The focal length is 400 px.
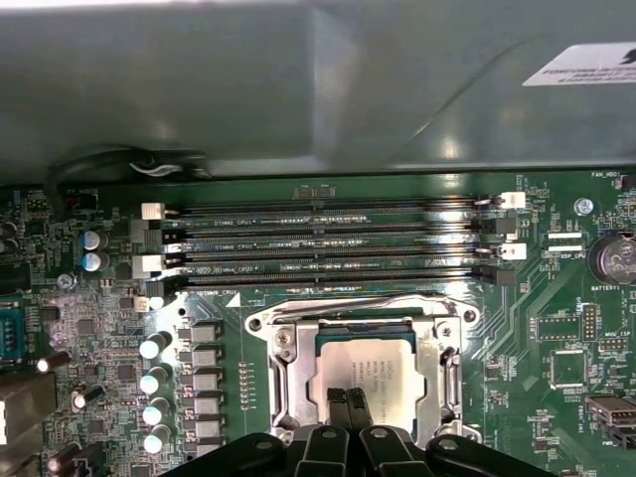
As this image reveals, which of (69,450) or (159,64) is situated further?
(69,450)

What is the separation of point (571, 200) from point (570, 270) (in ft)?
0.103

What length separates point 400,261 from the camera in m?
0.171

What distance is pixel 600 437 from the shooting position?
0.177m

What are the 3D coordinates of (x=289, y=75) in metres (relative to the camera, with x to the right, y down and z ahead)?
(-0.005, -0.031, 0.071)

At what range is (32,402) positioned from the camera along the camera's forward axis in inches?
6.25

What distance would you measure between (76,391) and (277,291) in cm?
9.5

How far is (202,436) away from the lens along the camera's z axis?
16.7cm

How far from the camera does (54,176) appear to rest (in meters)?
0.131

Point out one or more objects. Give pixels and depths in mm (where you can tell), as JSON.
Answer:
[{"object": "thin wire lever", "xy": [358, 302]}, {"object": "cpu cover", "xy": [434, 363], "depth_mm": 167}, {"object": "case wall", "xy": [297, 89], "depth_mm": 79}]

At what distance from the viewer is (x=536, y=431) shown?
176 mm

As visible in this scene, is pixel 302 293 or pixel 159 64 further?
pixel 302 293

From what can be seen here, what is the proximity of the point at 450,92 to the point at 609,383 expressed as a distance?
0.171 meters

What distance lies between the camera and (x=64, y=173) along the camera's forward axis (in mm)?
129

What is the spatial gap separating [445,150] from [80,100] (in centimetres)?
10.8

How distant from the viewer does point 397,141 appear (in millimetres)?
120

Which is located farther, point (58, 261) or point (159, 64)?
point (58, 261)

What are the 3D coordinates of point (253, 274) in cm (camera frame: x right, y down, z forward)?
(-2.7, 1.3, 17.1)
